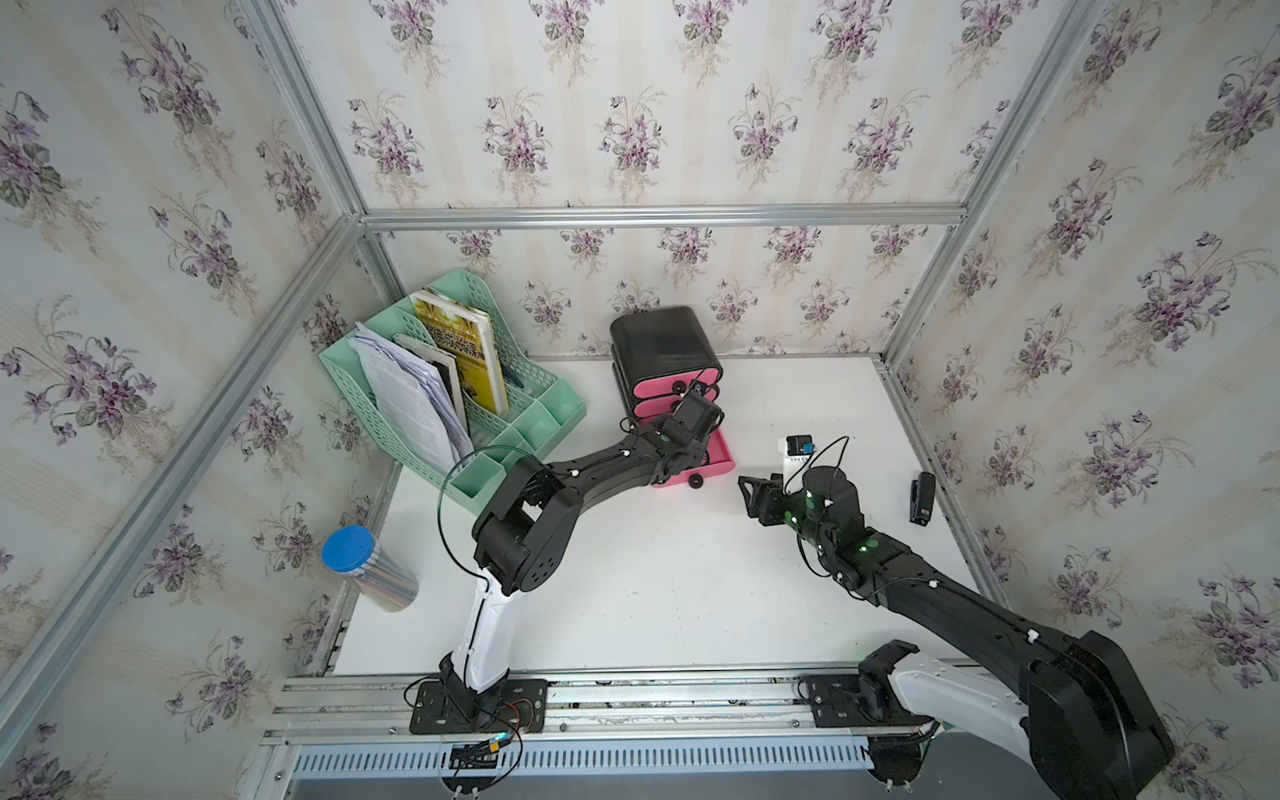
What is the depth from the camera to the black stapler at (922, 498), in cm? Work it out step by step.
Edge pixels: (919, 524), (925, 471)
Actual span ≈ 10.6 cm
Span in pixels = √((925 − 919)² + (524 − 471)²) = 53 px
Focal length ≈ 490 px
Depth = focal length × actual span / span in pixels = 490 × 10.6 / 53 = 98.0 cm
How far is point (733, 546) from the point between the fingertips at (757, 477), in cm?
15.7
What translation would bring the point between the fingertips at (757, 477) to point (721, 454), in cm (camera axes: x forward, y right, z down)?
17.2, -3.4, -2.3
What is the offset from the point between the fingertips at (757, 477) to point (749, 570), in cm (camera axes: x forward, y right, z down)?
3.4, -0.6, 17.4
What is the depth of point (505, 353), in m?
1.15
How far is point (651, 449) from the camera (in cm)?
68.5
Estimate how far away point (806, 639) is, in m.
0.82
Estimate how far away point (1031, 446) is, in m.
0.85
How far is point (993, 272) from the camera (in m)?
0.93
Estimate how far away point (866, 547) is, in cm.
62.6
